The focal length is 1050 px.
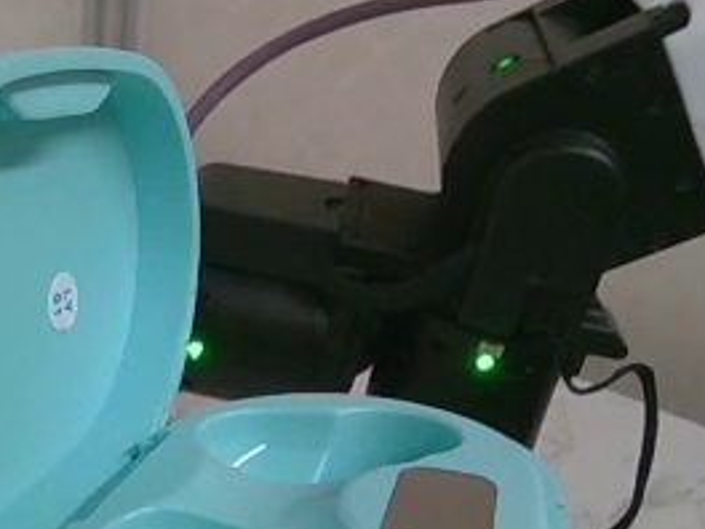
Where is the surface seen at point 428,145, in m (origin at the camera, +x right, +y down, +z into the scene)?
(0.058, -0.092, 0.833)

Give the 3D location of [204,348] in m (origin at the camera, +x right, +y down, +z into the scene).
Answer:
(-0.044, 0.025, 0.308)

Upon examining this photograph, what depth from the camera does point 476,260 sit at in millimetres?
281

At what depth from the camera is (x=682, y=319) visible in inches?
30.87

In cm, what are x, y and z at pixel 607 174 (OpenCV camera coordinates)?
(6.3, -2.2, 26.6)

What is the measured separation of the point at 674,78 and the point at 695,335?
553 mm

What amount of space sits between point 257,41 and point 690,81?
0.641 m

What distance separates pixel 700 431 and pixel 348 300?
1.589 ft

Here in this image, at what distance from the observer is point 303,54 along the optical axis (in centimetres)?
85.5

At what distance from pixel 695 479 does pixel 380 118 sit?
0.364 m

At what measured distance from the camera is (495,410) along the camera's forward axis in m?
0.314

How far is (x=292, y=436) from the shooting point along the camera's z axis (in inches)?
4.10

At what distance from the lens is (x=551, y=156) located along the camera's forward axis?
0.870 feet

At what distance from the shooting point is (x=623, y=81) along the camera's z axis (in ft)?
0.879

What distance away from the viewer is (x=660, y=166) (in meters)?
0.276

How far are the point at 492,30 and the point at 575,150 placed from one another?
6.7 centimetres

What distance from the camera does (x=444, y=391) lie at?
1.022 feet
